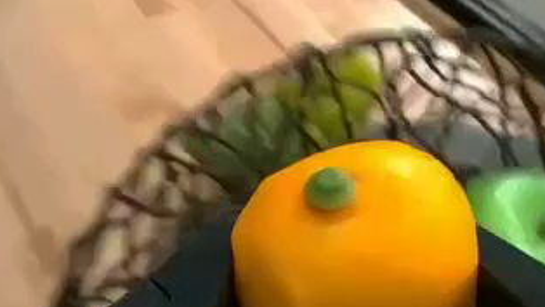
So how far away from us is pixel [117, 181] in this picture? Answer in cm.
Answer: 34.9 centimeters
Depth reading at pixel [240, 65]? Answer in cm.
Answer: 41.3 centimeters
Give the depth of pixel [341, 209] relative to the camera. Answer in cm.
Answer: 8.0 centimeters
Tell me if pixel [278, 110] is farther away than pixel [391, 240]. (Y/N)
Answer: Y
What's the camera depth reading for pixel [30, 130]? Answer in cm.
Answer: 37.5 centimeters
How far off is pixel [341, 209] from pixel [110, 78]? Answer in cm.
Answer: 35.3 centimeters
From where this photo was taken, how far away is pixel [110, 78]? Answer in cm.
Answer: 40.5 centimeters
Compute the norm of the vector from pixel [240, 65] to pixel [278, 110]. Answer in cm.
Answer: 16.1 centimeters
